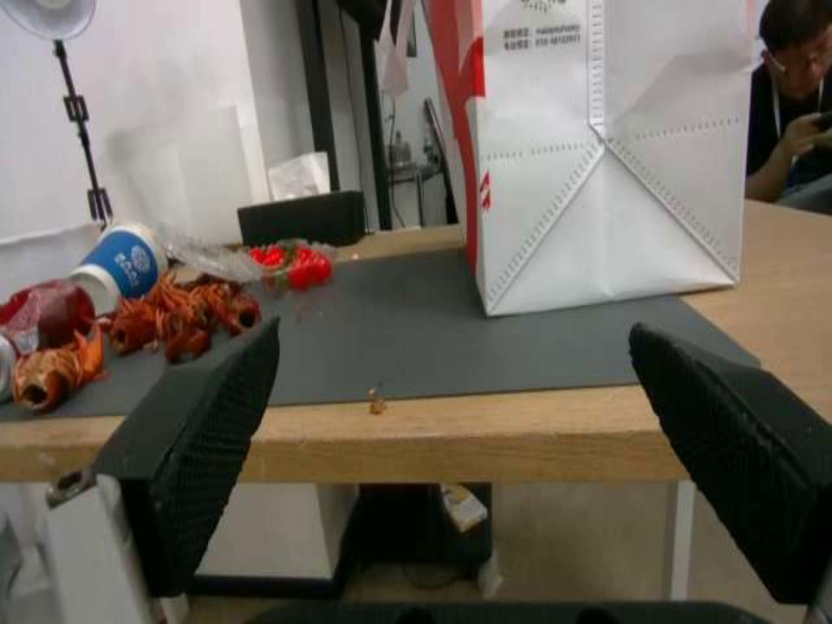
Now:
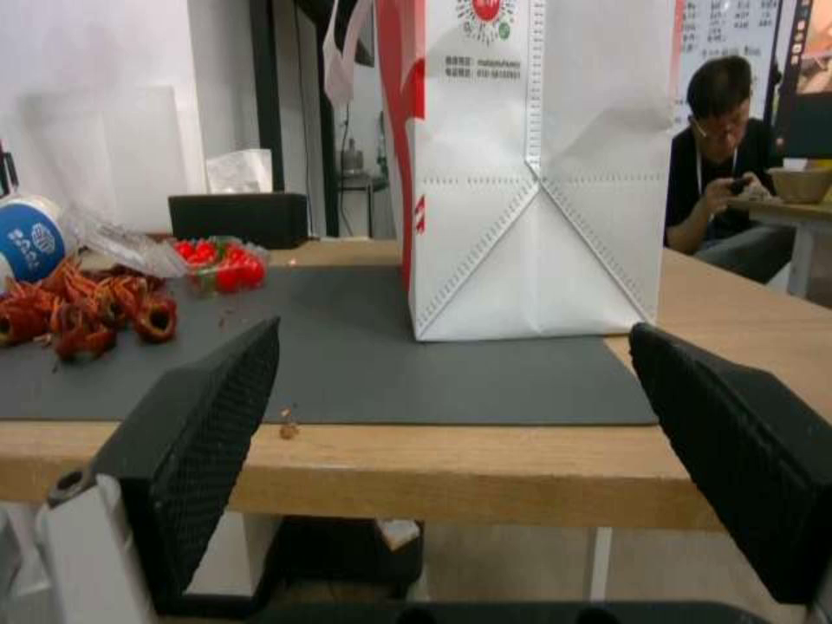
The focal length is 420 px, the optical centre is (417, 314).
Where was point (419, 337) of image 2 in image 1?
[489, 312]
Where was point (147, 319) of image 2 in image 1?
[238, 319]
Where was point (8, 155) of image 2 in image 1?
[103, 190]
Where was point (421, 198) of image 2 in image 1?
[486, 175]
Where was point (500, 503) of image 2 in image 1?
[589, 459]
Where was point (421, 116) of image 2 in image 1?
[482, 94]
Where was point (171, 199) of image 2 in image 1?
[239, 211]
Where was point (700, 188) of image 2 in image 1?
[779, 130]
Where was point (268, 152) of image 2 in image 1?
[324, 155]
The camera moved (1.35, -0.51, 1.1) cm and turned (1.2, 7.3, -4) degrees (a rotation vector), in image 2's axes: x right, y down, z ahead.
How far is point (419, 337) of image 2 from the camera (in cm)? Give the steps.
Match in image 1: (489, 312)
Lens distortion: small
Corrected for the turn = (489, 312) rotated by (-1.2, -7.3, 4) degrees = (435, 324)
Disparity in x = 435 − 419 = 16 px
Pixels from centre = 435 − 417 = 18 px
Depth = (focal length × move right − pixels from centre × move ahead) / disparity = (420 × 1.35 − 18 × 1.1) / 16 = (567 − 19.8) / 16 = 547.2 / 16 = 34.2 cm
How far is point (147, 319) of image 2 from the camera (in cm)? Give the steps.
Match in image 1: (238, 319)
Lens distortion: small
Corrected for the turn = (238, 319) rotated by (-1.2, -7.3, 4) degrees = (171, 313)
Disparity in x = 171 − 147 = 24 px
Pixels from centre = 171 − 417 = -246 px
Depth = (focal length × move right − pixels from centre × move ahead) / disparity = (420 × 1.35 − (-246) × 1.1) / 24 = (567 − (-270.6)) / 24 = 837.6 / 24 = 34.9 cm
